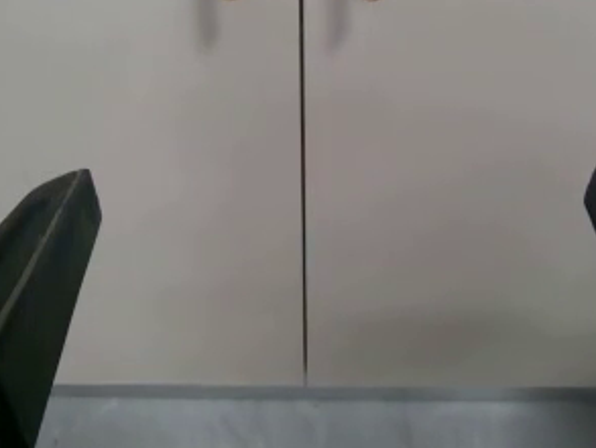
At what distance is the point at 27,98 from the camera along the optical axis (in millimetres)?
428

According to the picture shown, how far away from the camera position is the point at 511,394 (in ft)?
2.561

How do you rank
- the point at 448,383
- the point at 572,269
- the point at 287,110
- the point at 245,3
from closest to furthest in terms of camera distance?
the point at 245,3
the point at 287,110
the point at 572,269
the point at 448,383

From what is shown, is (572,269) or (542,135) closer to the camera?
(542,135)

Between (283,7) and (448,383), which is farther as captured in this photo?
(448,383)

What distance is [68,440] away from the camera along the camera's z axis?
0.748m

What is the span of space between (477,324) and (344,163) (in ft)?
0.765

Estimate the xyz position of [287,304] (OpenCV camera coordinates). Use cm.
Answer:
(-0.9, 7.0, 58.5)

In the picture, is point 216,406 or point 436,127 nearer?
point 436,127

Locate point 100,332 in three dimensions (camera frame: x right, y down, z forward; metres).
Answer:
(-0.185, 0.101, 0.616)

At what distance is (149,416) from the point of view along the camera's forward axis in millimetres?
767

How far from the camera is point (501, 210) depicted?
501 millimetres

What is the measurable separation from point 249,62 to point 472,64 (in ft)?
0.457

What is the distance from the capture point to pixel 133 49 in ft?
1.318

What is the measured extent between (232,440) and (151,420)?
0.325 feet

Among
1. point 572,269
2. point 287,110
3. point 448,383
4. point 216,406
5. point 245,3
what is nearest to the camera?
point 245,3

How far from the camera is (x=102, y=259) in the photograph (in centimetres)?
54.3

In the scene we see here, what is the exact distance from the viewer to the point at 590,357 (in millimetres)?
641

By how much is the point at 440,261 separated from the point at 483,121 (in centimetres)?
14.4

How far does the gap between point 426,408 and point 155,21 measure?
568 millimetres

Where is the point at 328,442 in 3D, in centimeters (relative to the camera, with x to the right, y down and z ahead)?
(3.4, 24.7, 74.9)

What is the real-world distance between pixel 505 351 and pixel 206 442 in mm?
347

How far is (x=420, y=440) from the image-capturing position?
0.752 metres
